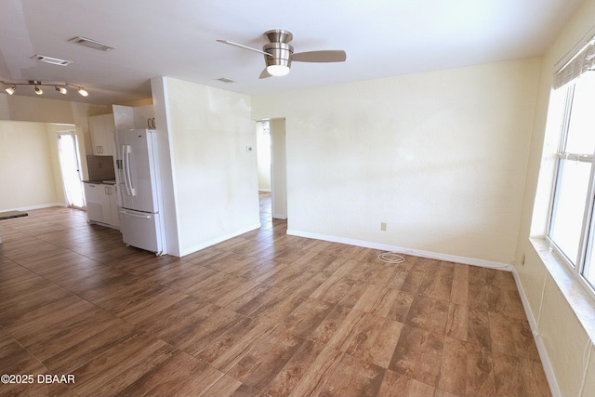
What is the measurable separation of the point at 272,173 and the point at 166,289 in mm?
3620

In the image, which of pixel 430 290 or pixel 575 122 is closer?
pixel 575 122

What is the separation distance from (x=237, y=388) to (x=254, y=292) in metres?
1.25

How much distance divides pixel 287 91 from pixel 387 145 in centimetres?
192

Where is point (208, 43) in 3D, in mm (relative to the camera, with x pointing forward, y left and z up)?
(2492, 810, 1416)

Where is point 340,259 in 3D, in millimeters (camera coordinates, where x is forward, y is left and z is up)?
(3895, -616, -875)

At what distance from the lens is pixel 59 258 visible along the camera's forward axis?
161 inches

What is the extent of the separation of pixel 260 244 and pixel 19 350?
2.90 meters

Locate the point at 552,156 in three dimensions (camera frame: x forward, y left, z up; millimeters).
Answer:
(2527, -2361, 387)

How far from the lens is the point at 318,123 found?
445cm

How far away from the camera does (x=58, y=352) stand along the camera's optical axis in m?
2.13

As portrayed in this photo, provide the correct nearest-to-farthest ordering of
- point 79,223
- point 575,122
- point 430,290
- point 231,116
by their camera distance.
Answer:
point 575,122 < point 430,290 < point 231,116 < point 79,223

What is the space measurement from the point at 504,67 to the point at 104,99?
6.30 meters

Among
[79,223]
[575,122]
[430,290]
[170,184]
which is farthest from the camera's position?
[79,223]

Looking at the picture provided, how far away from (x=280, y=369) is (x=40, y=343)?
2012 millimetres

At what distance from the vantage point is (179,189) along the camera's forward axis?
3971 mm

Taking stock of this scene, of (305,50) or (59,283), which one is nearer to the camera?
(305,50)

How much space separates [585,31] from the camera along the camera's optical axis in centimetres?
183

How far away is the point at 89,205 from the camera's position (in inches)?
236

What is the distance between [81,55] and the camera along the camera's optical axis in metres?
2.78

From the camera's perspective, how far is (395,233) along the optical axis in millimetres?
4098

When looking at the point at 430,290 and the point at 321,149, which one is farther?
the point at 321,149

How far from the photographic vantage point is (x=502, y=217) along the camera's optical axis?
3.37 metres
